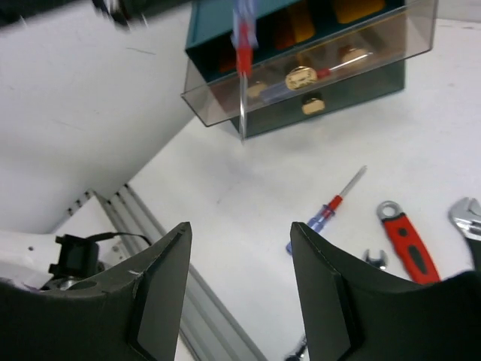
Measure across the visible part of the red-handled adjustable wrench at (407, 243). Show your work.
Real size ≈ 3.5 cm
Endpoints: (395, 250), (419, 237)
Size in the image = √((419 − 395)² + (250 − 237)²) = 27 px
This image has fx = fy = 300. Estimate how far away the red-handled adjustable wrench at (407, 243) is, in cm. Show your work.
Depth = focal length × real size ÷ size in the image = 300 × 3.5 ÷ 27 = 38.9 cm
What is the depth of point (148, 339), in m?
0.082
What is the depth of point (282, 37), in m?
0.506
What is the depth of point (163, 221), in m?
0.616
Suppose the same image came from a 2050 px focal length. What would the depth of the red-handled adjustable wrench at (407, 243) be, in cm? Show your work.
Depth = focal length × real size ÷ size in the image = 2050 × 3.5 ÷ 27 = 265.7 cm
